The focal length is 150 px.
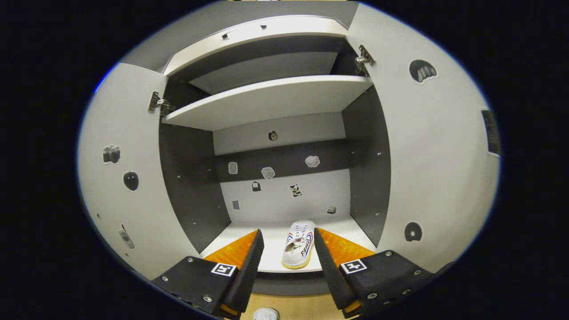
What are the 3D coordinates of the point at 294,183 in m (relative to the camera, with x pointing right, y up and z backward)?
(0.042, -0.097, -0.589)

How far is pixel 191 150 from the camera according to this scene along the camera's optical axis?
16.57 inches

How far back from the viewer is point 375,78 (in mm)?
179

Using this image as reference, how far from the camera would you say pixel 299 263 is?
28.2 cm

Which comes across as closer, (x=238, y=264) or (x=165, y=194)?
(x=238, y=264)

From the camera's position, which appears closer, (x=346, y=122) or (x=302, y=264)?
(x=302, y=264)

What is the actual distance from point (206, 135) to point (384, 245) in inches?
29.54

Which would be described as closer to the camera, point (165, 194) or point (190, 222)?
point (165, 194)

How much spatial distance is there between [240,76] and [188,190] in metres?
0.500

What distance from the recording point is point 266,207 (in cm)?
61.0

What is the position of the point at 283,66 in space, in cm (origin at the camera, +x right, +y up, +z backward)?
(-0.4, 39.6, -40.0)

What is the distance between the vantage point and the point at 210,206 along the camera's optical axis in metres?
0.486

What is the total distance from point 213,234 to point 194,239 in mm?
122

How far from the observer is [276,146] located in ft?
1.865

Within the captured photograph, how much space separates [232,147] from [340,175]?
1.589 ft

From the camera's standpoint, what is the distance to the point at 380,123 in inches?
10.08

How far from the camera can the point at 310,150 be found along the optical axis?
1.853 ft

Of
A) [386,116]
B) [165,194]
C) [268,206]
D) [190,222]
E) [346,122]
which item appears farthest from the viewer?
[268,206]

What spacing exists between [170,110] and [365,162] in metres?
0.627

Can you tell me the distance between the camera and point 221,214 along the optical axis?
1.810ft

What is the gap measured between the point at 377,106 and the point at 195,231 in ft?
2.175

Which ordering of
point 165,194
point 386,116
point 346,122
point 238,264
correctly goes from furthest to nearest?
point 346,122
point 165,194
point 386,116
point 238,264

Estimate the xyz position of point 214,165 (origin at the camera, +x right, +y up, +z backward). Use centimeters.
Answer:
(-31.1, -0.9, -57.6)
